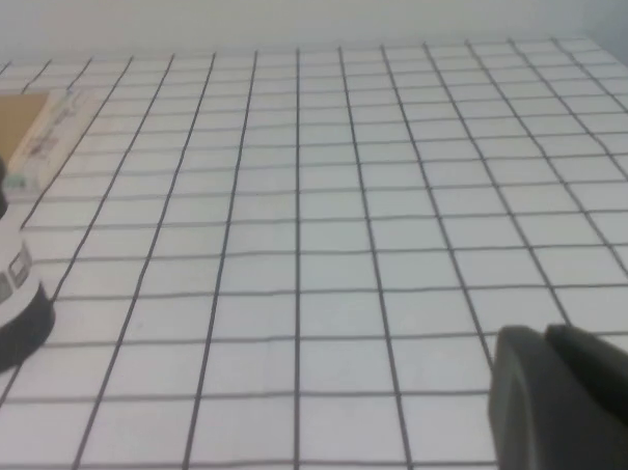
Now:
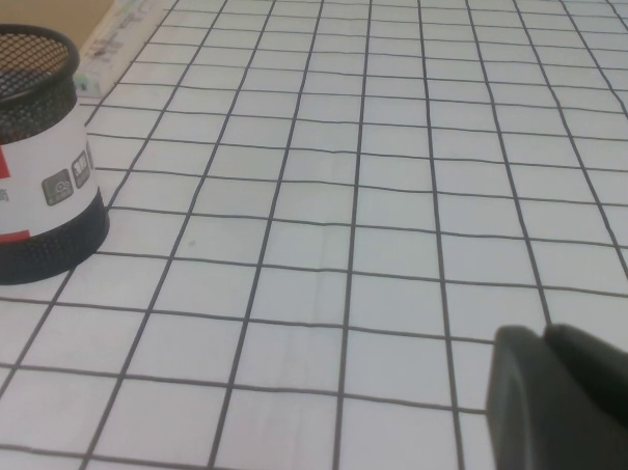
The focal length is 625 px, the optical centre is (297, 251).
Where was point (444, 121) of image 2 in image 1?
[376, 182]
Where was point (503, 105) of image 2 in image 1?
[430, 161]
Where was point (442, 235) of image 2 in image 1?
[384, 292]
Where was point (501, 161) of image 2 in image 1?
[433, 215]
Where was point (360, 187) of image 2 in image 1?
[302, 253]
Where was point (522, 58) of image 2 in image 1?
[444, 115]
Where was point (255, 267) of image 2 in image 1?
[205, 343]
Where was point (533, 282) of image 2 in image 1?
[473, 328]
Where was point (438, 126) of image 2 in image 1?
[371, 187]
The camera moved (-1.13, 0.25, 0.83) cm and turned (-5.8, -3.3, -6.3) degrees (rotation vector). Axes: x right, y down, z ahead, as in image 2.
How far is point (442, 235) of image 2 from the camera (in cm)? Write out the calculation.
Match in image 1: (384, 292)
Lens distortion: small
Without the rotation = (384, 292) rotated by (5.8, 3.3, 6.3) degrees = (419, 240)
Parallax in x = 419 − 442 = -23 px
Pixels from centre = 419 − 297 = 122 px
Depth = (focal length × move right − pixels from centre × move ahead) ÷ parallax = (625 × (-1.13) − 122 × 0.83) ÷ (-23) = (-706.25 − 101.26) ÷ (-23) = -807.51 ÷ (-23) = 35.1 cm
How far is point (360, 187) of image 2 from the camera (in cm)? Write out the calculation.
Match in image 1: (302, 253)
Lens distortion: small
Without the rotation = (302, 253) rotated by (5.8, 3.3, 6.3) degrees = (341, 192)
Parallax in x = 341 − 360 = -19 px
Pixels from centre = 341 − 297 = 44 px
Depth = (focal length × move right − pixels from centre × move ahead) ÷ parallax = (625 × (-1.13) − 44 × 0.83) ÷ (-19) = (-706.25 − 36.52) ÷ (-19) = -742.77 ÷ (-19) = 39.1 cm
